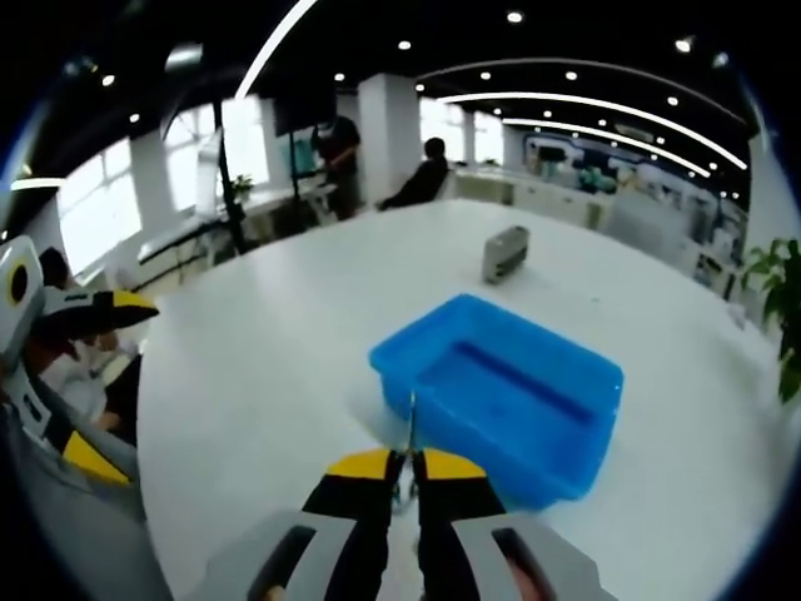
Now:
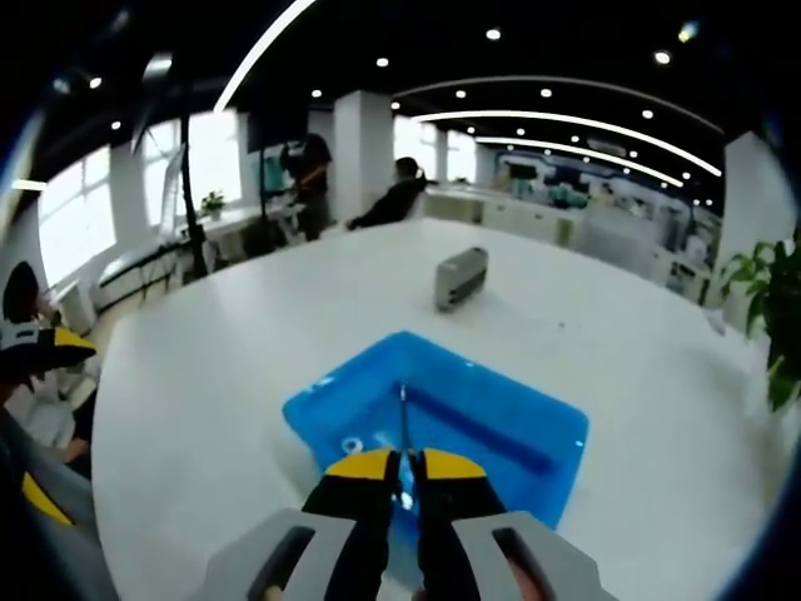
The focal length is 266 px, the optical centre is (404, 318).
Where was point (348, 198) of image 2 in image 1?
[377, 179]
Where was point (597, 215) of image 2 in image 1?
[626, 202]
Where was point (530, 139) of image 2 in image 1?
[557, 122]
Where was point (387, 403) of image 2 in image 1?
[451, 359]
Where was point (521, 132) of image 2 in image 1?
[548, 114]
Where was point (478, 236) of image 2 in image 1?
[512, 217]
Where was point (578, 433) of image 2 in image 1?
[615, 386]
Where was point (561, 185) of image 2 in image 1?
[590, 169]
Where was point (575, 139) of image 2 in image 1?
[602, 123]
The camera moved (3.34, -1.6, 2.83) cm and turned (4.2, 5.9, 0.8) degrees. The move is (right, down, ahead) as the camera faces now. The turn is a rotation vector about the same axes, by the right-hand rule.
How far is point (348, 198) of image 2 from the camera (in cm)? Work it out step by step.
In image 1: (377, 179)
Lens distortion: too large to triangulate
Estimated depth ≈ 353.1 cm
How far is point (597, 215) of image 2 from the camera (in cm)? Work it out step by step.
In image 1: (626, 202)
Lens distortion: too large to triangulate
Estimated depth ≈ 104.1 cm
